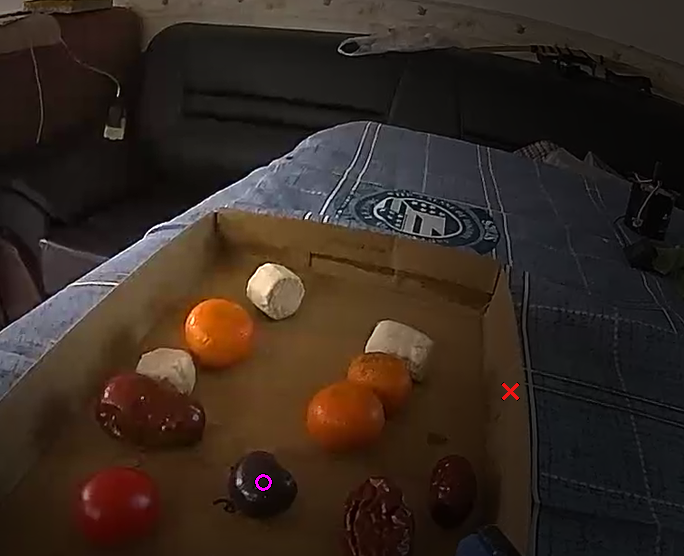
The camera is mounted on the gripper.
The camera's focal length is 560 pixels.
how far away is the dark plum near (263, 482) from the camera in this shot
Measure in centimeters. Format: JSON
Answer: {"value_cm": 19.6}
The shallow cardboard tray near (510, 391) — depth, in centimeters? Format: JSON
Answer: {"value_cm": 25.7}
